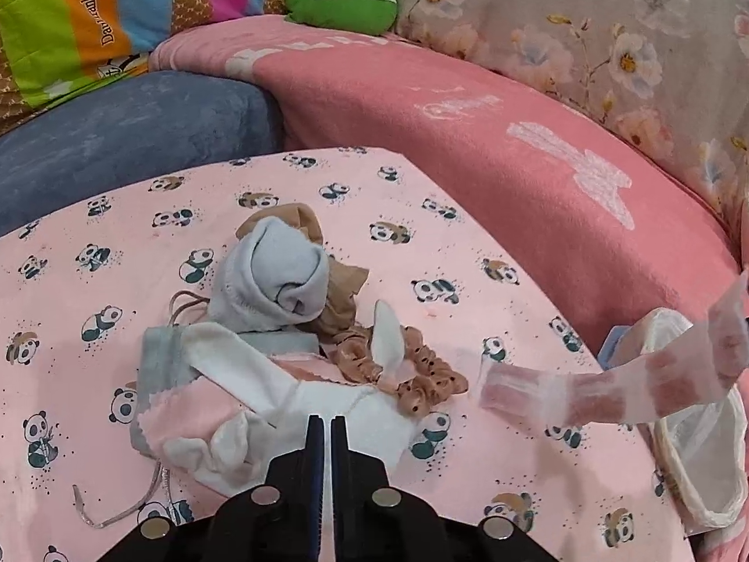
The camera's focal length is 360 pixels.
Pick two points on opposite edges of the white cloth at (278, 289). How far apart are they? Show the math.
Real size ≈ 5.4 cm
Endpoints: (226, 257), (319, 314)
Size in the image = √((319 - 226)² + (314 - 257)²) = 109 px
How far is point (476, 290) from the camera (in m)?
0.26
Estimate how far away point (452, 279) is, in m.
0.26
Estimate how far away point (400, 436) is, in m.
0.16
